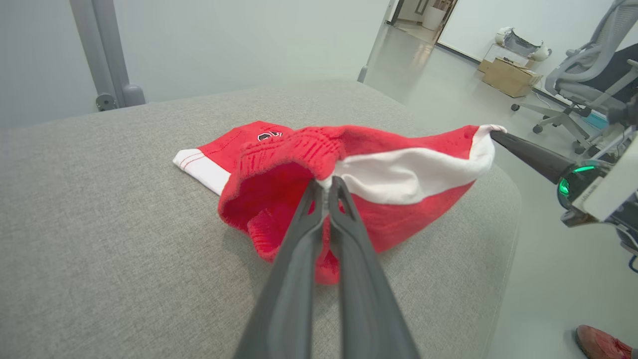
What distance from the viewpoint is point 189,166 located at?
0.799ft

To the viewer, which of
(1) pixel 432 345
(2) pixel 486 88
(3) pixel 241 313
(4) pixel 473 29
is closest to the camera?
(3) pixel 241 313

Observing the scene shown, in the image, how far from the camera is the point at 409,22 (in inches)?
171.10

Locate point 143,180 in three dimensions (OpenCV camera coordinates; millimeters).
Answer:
(-169, 10, 226)

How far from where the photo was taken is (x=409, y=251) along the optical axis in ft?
0.845

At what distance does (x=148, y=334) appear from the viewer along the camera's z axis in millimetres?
146

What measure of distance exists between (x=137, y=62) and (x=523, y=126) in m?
2.642

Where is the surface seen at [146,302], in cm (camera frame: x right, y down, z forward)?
(-11.8, 9.0, 15.7)

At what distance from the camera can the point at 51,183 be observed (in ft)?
0.657

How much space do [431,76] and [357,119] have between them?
2.476m

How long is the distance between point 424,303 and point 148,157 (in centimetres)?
31.2

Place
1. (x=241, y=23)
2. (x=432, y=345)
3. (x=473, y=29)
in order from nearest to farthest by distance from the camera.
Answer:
1. (x=432, y=345)
2. (x=241, y=23)
3. (x=473, y=29)

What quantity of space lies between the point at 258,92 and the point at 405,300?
15.19 inches

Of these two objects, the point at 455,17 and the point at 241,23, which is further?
the point at 455,17

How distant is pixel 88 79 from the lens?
48.6 centimetres

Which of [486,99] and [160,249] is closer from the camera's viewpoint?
[160,249]

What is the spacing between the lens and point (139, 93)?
57.7 cm

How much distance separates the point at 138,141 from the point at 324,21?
79.2 centimetres

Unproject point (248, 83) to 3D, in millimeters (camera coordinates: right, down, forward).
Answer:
(-234, -282, 787)

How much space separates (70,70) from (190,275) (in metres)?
0.564

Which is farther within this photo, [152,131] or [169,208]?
[152,131]

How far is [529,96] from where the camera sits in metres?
2.845

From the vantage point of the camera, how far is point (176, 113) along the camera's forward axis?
32.8cm
